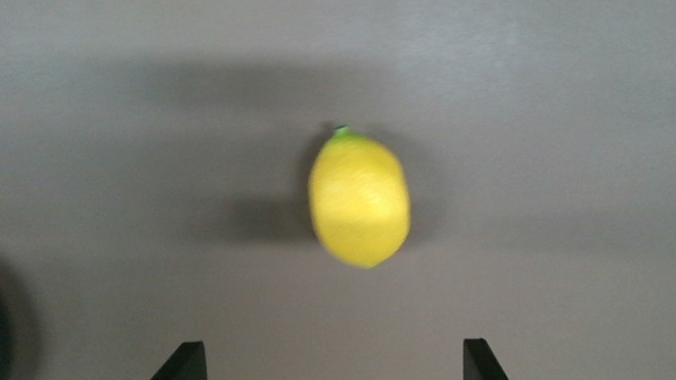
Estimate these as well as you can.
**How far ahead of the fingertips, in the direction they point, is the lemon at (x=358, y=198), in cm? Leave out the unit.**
10.3

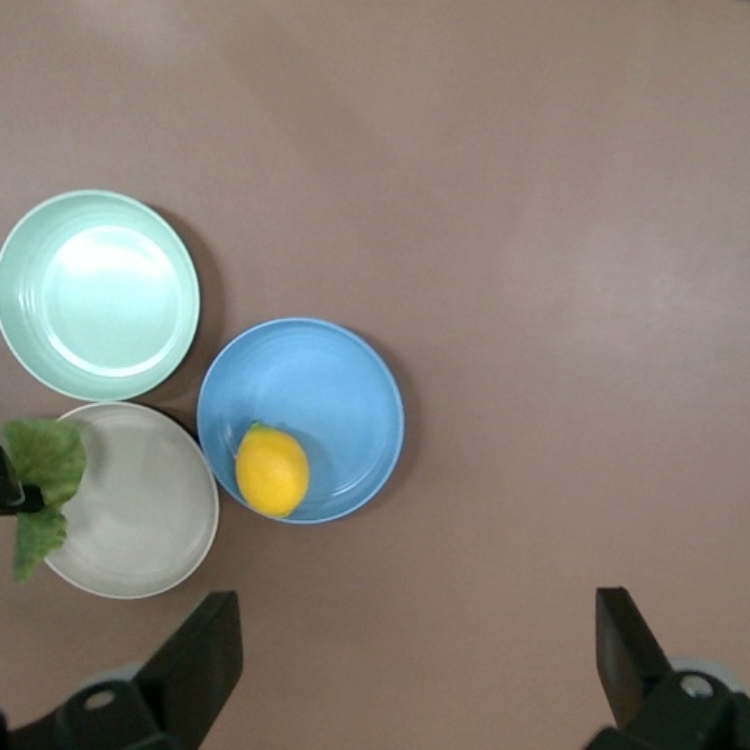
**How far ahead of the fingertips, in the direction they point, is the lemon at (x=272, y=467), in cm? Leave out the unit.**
36.8

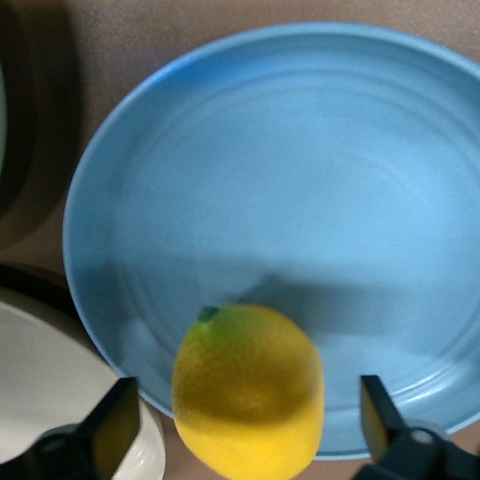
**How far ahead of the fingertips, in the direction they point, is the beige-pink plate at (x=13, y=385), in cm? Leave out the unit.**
6.8

